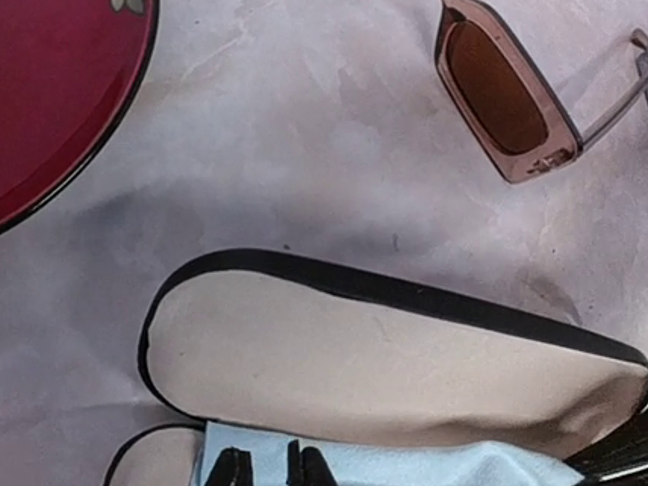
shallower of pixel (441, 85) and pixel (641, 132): Pixel (441, 85)
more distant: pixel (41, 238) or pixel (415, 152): Pixel (415, 152)
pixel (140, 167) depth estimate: 157mm
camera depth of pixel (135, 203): 155mm
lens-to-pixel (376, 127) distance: 184mm
